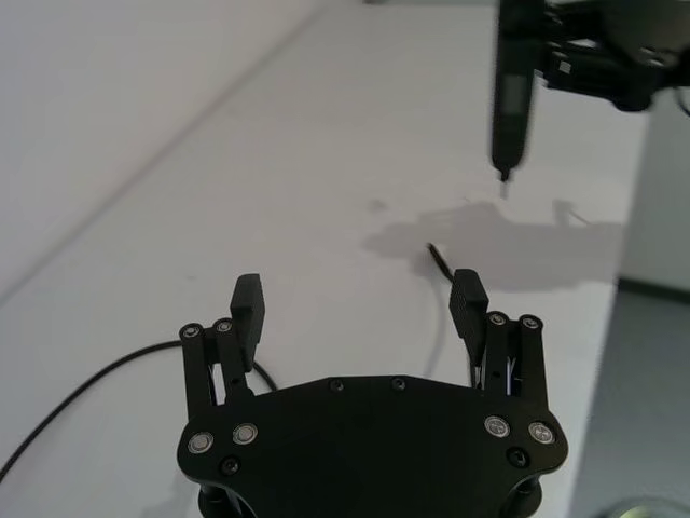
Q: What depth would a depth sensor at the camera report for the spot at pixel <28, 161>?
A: 429 millimeters
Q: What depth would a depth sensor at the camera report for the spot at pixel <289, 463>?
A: 100 millimeters
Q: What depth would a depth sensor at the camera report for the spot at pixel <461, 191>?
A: 525 millimeters
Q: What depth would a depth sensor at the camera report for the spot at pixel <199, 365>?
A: 143 millimeters
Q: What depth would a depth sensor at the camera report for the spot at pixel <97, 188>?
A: 507 millimeters
